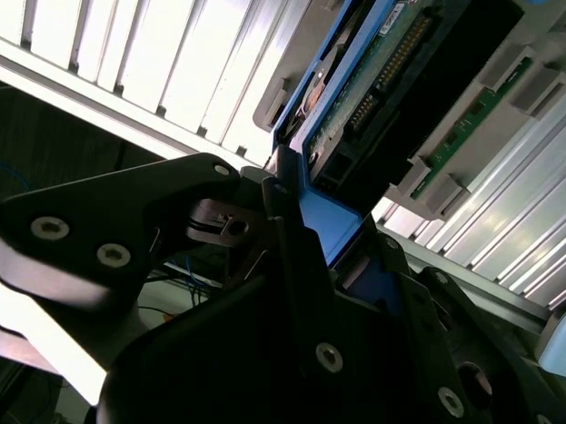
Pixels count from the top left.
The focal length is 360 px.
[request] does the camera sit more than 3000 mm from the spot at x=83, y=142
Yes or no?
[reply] No.
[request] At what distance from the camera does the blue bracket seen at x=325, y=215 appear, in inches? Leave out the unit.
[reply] 5.1
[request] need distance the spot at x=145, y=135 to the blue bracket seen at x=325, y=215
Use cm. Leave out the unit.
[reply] 26.0
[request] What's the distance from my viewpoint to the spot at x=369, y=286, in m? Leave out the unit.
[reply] 0.111
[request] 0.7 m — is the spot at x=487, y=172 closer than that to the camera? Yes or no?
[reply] Yes.
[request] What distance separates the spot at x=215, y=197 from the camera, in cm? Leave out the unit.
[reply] 10.7
